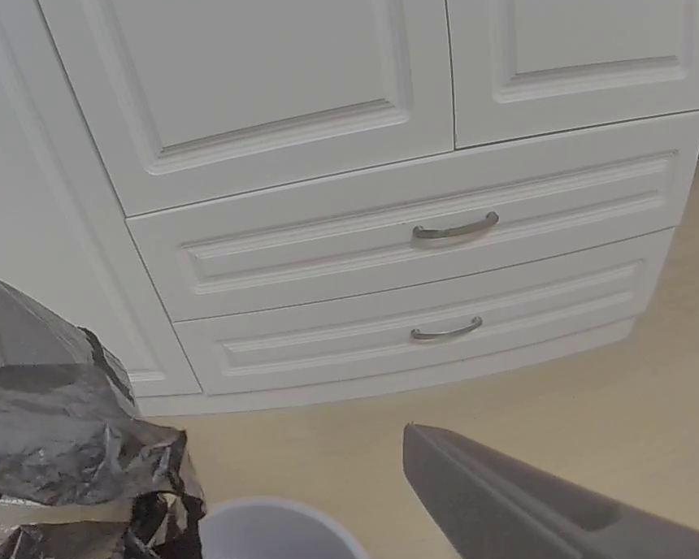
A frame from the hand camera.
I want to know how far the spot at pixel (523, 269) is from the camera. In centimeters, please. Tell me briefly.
The camera depth at the spot at pixel (523, 269) is 61.6cm.
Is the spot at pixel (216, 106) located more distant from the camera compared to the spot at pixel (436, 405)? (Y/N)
N
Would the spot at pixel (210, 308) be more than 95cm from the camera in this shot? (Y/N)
N
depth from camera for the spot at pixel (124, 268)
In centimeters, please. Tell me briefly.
The spot at pixel (124, 268) is at a depth of 50.0cm.
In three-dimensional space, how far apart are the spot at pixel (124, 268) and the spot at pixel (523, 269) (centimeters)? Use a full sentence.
The spot at pixel (124, 268) and the spot at pixel (523, 269) sit about 55.1cm from each other.
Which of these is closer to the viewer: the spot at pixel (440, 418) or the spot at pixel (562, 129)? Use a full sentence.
Of the two, the spot at pixel (440, 418) and the spot at pixel (562, 129), the one nearest the camera is the spot at pixel (562, 129).
